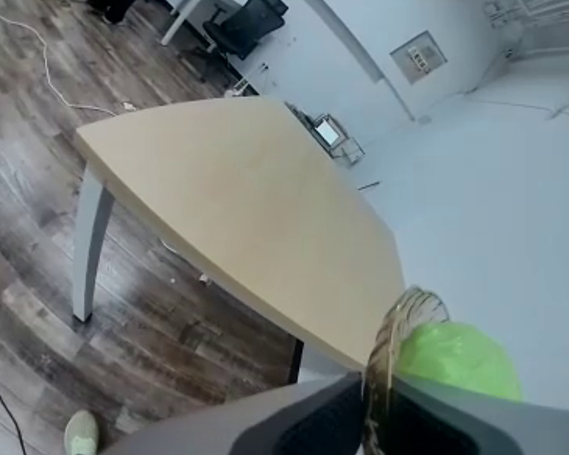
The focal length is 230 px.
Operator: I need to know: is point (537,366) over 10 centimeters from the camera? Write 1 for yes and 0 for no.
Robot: 1
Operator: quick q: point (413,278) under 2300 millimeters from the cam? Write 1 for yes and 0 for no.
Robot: 1
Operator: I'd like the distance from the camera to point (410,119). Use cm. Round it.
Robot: 265 centimeters
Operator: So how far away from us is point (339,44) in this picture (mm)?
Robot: 2561 millimeters
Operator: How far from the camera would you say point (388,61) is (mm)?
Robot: 2423 millimeters
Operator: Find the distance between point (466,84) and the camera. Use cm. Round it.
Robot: 218 centimeters
